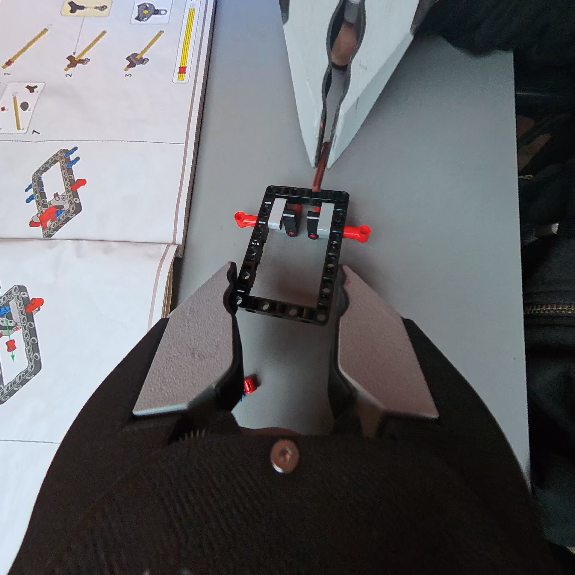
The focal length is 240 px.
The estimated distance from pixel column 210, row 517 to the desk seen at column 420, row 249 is 19 cm.
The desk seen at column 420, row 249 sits 18 cm from the camera.
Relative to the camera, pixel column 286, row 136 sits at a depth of 20 cm.
